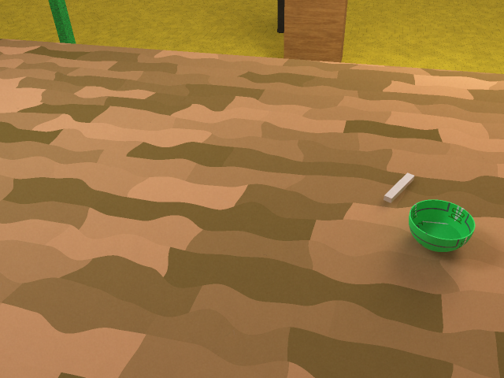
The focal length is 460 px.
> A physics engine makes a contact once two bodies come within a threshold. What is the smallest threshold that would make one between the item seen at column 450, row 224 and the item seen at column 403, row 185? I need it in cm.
4
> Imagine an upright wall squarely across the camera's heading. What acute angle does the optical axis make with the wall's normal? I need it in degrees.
37
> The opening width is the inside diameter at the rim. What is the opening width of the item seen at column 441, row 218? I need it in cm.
7
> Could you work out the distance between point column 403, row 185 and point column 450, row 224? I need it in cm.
8
